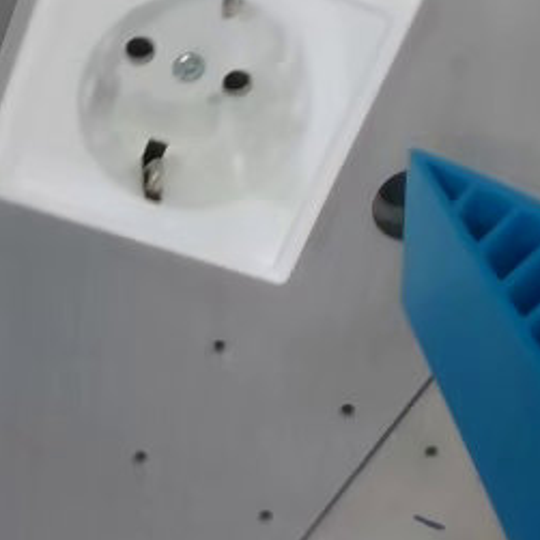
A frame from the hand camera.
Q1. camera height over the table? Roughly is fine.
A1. 26 cm

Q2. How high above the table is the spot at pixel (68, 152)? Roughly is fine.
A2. 5 cm

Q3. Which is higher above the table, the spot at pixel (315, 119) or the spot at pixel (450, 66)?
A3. the spot at pixel (315, 119)

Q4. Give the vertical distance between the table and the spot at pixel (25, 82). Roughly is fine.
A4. 5 cm

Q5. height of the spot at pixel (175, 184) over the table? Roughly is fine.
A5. 4 cm

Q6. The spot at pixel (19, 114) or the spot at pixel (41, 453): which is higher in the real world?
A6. the spot at pixel (19, 114)

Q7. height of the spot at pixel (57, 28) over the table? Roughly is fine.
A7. 5 cm

